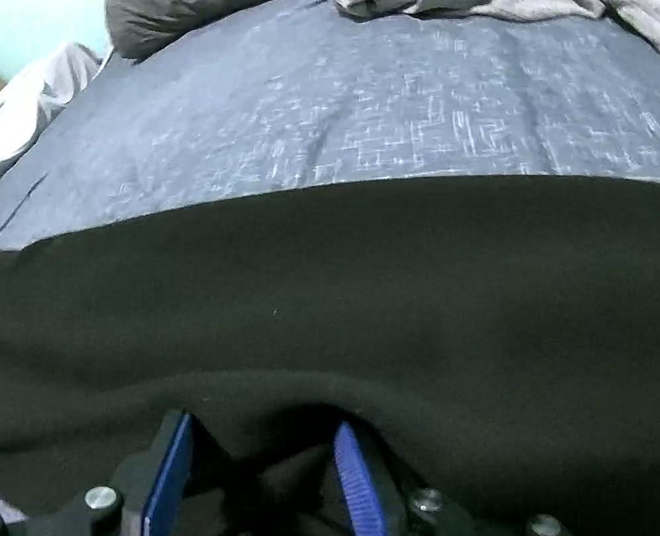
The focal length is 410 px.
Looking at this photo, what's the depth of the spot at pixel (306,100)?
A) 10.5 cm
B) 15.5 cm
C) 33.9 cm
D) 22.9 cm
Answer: C
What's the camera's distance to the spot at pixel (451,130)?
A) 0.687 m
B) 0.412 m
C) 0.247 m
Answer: C
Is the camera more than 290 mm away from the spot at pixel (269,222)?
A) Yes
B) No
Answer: B
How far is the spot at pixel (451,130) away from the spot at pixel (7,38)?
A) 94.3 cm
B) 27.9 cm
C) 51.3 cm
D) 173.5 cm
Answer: D
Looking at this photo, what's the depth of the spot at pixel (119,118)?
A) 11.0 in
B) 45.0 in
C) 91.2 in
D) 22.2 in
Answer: D
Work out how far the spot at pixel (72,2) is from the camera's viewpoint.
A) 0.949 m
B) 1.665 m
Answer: A
